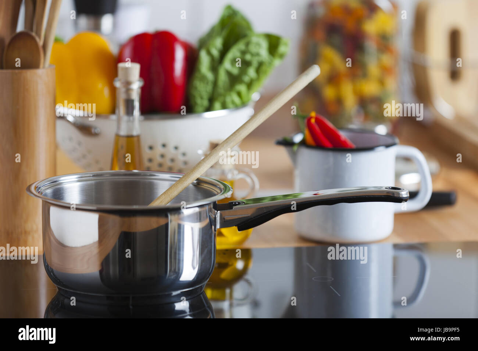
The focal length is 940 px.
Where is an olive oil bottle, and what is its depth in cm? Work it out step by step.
Location: (128, 119)
Edge pixels: (127, 169), (129, 62)
Size in pixels = √((129 - 127)² + (169 - 62)²) = 107 px
Physical size ≈ 11.6 cm
Depth = focal length × physical size / size in pixels = 940 × 11.6 / 107 = 101.9 cm
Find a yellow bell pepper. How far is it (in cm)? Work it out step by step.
Location: (85, 71)
Edge pixels: (72, 37), (100, 114)
Size in pixels = √((100 - 72)² + (114 - 37)²) = 82 px
Physical size ≈ 9.5 cm
Depth = focal length × physical size / size in pixels = 940 × 9.5 / 82 = 108.9 cm
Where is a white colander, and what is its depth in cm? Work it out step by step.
Location: (155, 138)
Edge pixels: (57, 144), (253, 114)
Size in pixels = √((253 - 57)² + (144 - 114)²) = 198 px
Physical size ≈ 22.8 cm
Depth = focal length × physical size / size in pixels = 940 × 22.8 / 198 = 108.2 cm
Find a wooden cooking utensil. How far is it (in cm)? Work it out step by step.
Location: (238, 136)
Edge pixels: (149, 205), (318, 67)
Size in pixels = √((318 - 149)² + (205 - 67)²) = 218 px
Physical size ≈ 20.1 cm
Depth = focal length × physical size / size in pixels = 940 × 20.1 / 218 = 86.7 cm
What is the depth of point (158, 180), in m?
0.926
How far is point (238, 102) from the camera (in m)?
1.134
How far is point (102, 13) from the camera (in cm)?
140.4
